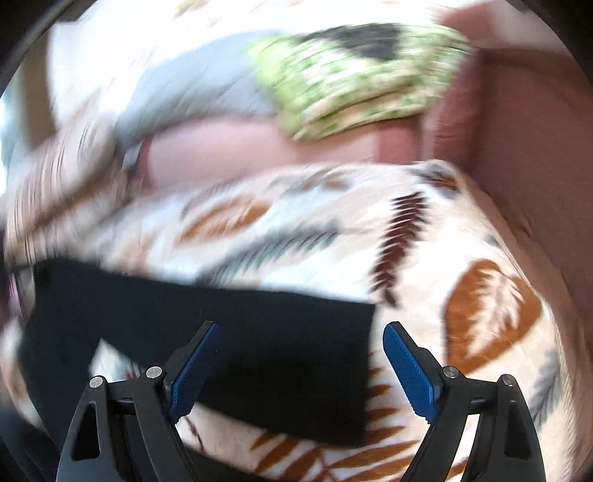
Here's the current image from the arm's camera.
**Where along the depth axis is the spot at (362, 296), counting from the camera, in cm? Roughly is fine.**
22 cm or so.

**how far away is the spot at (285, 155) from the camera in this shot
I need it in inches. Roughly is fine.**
Somewhere near 19 in.

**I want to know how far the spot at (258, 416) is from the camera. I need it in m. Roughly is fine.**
Estimated at 0.14 m.

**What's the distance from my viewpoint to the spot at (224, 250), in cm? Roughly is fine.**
The camera is 30 cm from the spot at (224, 250).

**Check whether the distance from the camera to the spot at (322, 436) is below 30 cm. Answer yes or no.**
Yes.

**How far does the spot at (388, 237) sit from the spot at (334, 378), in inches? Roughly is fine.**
Just about 8 in.

